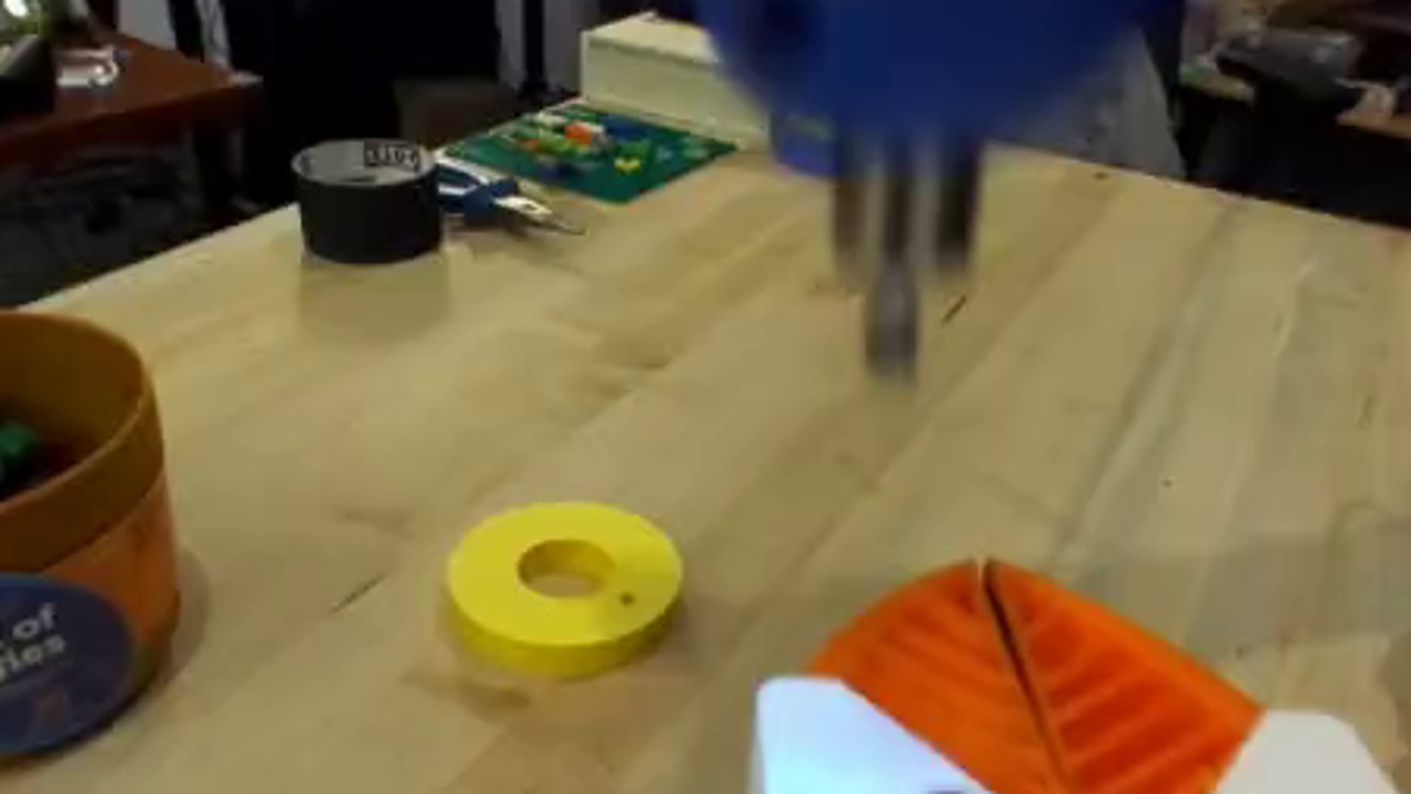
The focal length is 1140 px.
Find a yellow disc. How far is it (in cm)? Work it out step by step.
Location: (565, 569)
Edge pixels: (449, 590), (678, 590)
Size in pixels = 678 - 449 = 229 px
Real size ≈ 8.4 cm
Distance from the camera = focal length · real size / size in pixels = 1140 · 8.4 / 229 = 41.8 cm
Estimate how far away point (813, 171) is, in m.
0.861
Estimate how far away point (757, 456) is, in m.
0.535
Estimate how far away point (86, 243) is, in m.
2.874
